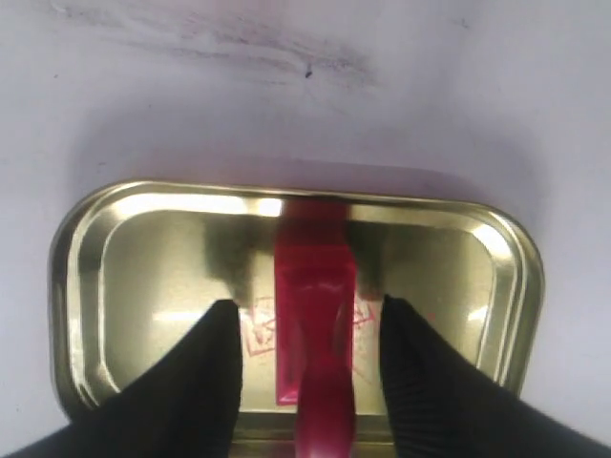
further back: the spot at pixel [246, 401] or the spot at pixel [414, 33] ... The spot at pixel [246, 401]
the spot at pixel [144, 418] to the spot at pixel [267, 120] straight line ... 8.1 cm
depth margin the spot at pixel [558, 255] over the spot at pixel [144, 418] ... 7.1 cm
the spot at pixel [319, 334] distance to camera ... 11.0 cm
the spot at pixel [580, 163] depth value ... 13.3 cm
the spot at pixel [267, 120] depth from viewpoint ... 12.7 cm
